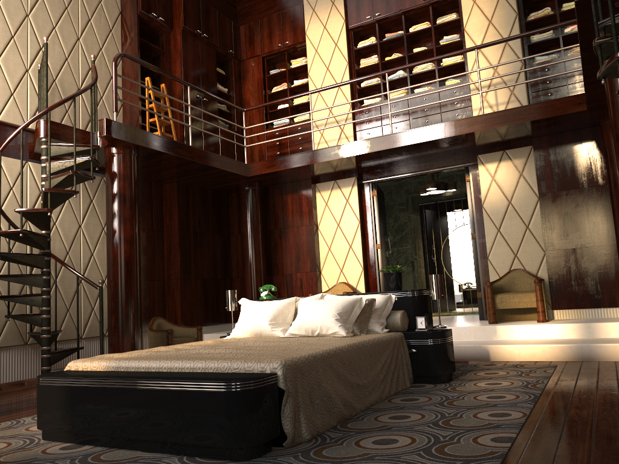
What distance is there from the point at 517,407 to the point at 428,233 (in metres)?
5.55

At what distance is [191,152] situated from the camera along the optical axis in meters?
5.82

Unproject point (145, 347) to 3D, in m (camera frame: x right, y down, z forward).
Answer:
(-1.93, 1.36, 6.32)

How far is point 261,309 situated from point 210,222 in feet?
11.7

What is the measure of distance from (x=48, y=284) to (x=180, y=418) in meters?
2.94

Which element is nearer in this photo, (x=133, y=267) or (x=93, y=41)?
(x=133, y=267)

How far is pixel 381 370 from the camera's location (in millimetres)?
3263

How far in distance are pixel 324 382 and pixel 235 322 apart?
4949 mm

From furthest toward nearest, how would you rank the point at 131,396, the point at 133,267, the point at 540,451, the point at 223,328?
1. the point at 223,328
2. the point at 133,267
3. the point at 131,396
4. the point at 540,451

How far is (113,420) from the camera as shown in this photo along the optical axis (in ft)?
8.13

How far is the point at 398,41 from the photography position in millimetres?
6948

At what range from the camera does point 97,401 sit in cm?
254

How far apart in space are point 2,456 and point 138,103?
462 centimetres

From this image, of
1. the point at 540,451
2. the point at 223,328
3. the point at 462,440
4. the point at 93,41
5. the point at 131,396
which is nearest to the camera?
the point at 540,451

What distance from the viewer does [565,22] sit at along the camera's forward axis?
5.09 meters

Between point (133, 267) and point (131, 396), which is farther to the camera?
point (133, 267)

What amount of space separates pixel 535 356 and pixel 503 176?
86.2 inches

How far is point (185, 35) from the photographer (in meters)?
6.91

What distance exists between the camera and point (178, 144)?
563 centimetres

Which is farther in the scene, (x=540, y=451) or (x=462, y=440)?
(x=462, y=440)

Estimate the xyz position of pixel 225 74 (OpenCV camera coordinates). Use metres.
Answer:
(-1.23, -2.31, 7.83)

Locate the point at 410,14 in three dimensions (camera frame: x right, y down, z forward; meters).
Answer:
(1.28, -2.76, 6.81)

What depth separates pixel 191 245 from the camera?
6835 mm
